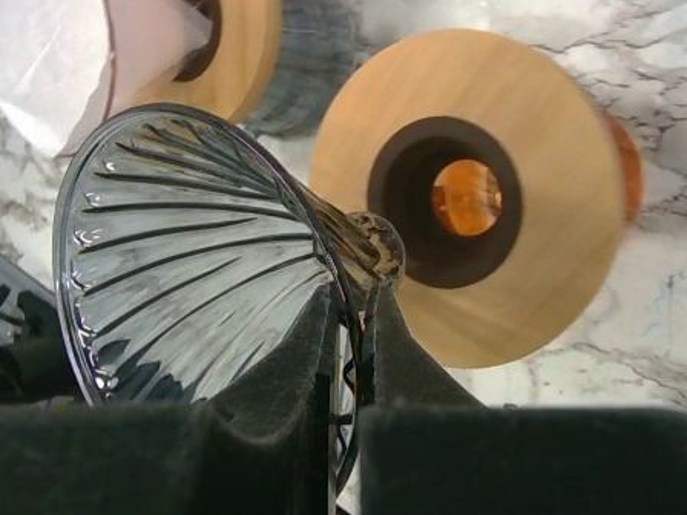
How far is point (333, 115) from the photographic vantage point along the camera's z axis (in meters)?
0.232

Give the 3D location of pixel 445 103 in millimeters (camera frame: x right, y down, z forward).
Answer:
(35, -53, 203)

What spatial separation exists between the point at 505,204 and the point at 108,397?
5.39 inches

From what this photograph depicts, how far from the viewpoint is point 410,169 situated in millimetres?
219

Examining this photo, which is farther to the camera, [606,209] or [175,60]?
[175,60]

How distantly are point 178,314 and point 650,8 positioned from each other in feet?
0.862

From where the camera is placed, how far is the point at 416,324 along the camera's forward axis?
22.5 cm

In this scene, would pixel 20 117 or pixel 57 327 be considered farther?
pixel 57 327

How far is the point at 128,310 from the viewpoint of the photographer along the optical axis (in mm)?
189

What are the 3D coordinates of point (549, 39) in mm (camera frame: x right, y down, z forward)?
(112, -118, 311)

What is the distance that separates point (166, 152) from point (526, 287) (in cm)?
12.0

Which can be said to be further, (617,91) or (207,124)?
(617,91)

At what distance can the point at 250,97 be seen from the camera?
1.004ft

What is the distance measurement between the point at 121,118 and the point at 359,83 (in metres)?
0.100

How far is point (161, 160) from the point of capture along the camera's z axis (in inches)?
6.47

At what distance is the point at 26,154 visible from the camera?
63.5cm

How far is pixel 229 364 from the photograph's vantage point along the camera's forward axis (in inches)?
7.72

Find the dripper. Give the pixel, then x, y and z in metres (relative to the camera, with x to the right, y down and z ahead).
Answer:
[197,264], at (-0.046, 0.002, 0.194)
